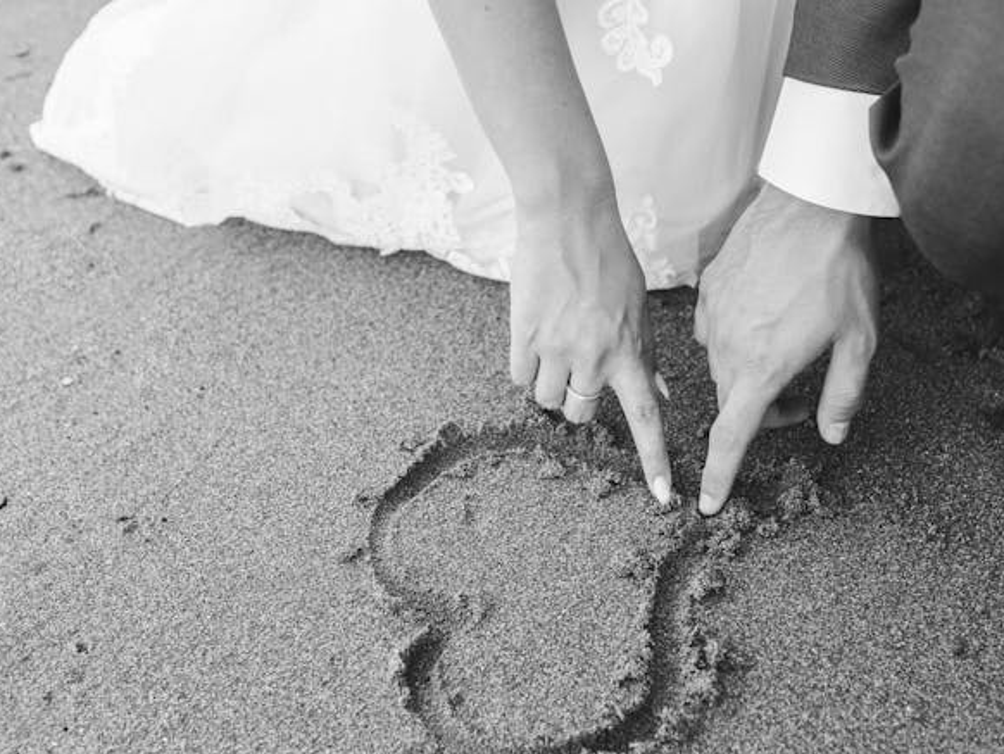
From the viewpoint of this photo, the heart outline in sand seen at [461, 615] is 99 cm away.
From the viewpoint of this photo, point [326, 347] is 116 cm away.
From the viewpoint of this photo, point [697, 195] is 115 cm away.
From the viewpoint of this photo, the white shirt cuff seen at [827, 150] is 97 cm away.
